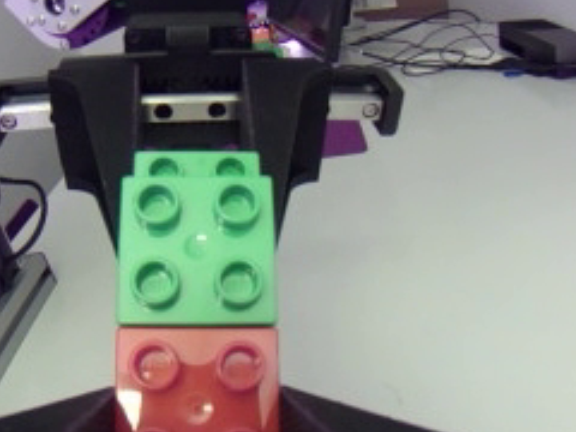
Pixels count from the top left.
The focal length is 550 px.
What distance separates the red brick at pixel column 205, row 404 from the camera (cm)? Round it.
=> About 10 cm
How far back from pixel column 39, row 104 is pixel column 466, row 428 along the optical axis (cm)? Round it.
=> About 11 cm
Tell me how far it is between pixel column 531, row 130 and the red brick at pixel column 205, row 404. (Unit: cm) Round it.
=> About 68 cm
Can you see whether pixel column 265, row 195 or pixel column 404, row 13 is farther from the camera?
=> Pixel column 404, row 13
How far does pixel column 51, row 294 lie from the point of view of this shot (cm)? Round it.
=> About 50 cm
